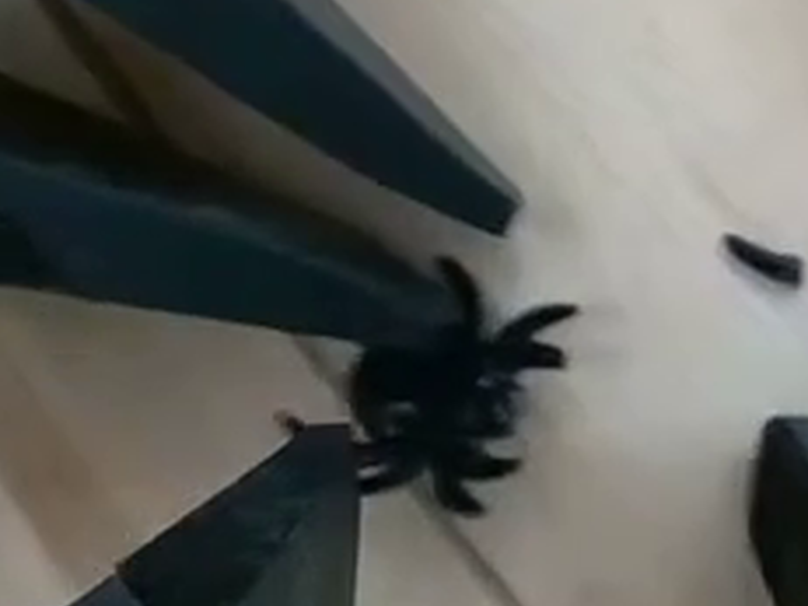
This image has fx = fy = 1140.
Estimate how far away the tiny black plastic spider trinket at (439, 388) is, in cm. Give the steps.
Actual size ≈ 1.9 cm
Edge pixels: (356, 358), (518, 416)
Apparent size = √((518 - 356)² + (416 - 358)²) = 172 px
Distance from the camera = focal length · actual size / apparent size = 1140 · 1.9 / 172 = 12.6 cm
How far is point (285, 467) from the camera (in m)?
0.093
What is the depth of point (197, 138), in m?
0.139
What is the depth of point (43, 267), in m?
0.107
